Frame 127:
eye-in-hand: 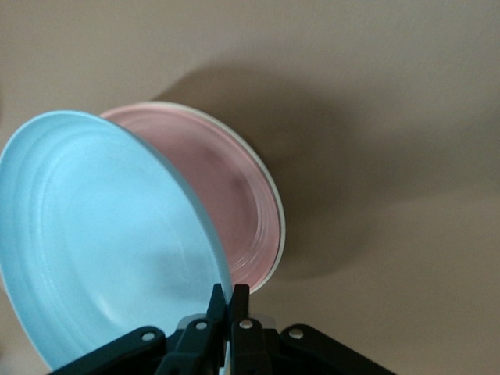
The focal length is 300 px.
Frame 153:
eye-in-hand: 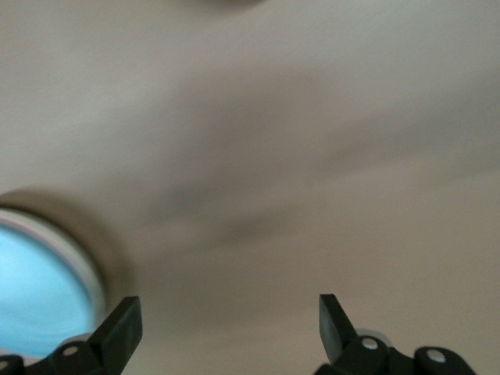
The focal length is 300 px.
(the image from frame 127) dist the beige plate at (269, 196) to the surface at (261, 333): 13 centimetres
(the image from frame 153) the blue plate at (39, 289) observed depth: 33 centimetres
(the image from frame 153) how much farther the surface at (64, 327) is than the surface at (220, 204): 6 centimetres
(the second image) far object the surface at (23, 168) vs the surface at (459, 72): The surface at (23, 168)
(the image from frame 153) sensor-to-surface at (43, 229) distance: 30 centimetres
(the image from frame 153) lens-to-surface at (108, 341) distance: 12 centimetres
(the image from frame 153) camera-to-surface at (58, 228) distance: 32 centimetres
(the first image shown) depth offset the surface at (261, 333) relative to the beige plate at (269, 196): -12 centimetres
